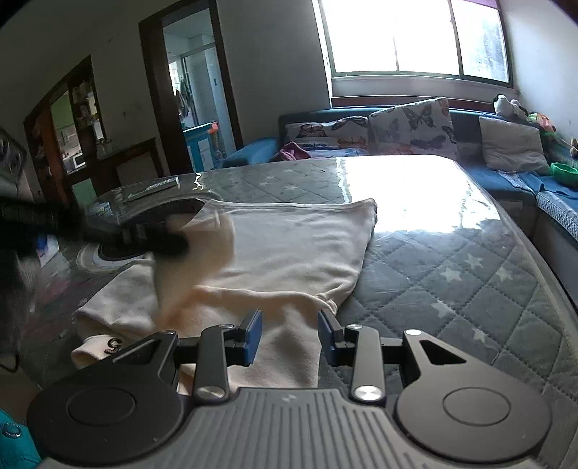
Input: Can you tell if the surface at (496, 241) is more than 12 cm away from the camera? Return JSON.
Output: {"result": true}
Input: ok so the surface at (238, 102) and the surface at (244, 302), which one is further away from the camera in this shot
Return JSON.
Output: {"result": "surface at (238, 102)"}
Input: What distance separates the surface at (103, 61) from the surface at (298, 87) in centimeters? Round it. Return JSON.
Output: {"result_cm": 219}
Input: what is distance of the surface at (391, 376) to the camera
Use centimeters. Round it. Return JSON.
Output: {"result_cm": 15}
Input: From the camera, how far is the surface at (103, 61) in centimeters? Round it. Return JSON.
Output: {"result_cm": 176}
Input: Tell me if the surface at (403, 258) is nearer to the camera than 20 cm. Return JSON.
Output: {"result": false}
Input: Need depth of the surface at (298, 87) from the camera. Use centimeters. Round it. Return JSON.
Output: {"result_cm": 176}
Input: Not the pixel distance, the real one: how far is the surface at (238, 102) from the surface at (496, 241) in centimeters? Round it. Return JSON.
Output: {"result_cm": 215}
